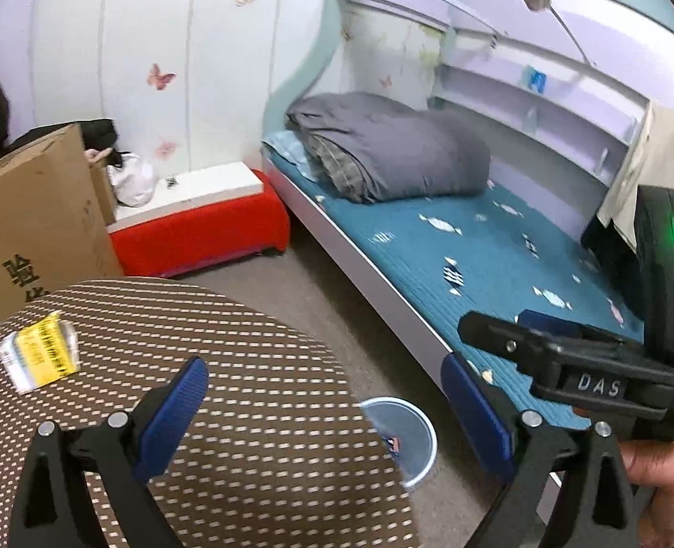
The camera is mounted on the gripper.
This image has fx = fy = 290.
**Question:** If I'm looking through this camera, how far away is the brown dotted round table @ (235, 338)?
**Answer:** 0.263 m

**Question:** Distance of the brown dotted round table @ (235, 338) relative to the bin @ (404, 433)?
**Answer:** 0.675 m

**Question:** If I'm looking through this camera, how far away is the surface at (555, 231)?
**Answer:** 1.204 m

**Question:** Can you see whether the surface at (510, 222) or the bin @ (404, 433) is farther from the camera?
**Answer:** the surface at (510, 222)

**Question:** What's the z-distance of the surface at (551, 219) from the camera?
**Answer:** 1.291 m

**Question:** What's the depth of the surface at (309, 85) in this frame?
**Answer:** 1.232 m

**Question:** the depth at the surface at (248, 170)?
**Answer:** 1.260 m

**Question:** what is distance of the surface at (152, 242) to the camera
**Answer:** 0.987 m

